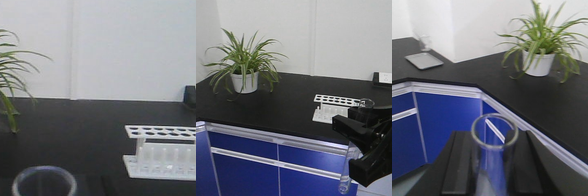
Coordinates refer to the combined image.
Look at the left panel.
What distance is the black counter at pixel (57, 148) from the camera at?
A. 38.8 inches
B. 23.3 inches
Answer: A.
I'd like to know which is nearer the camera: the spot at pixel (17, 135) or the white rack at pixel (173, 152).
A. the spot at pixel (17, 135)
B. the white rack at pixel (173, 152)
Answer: B.
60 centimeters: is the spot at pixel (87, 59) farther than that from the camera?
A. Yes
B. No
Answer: A.
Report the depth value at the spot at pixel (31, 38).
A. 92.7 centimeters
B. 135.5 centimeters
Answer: B.
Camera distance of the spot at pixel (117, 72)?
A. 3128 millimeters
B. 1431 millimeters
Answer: B.
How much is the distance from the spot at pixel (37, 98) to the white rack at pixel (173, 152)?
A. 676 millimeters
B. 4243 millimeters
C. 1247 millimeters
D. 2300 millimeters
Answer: A.
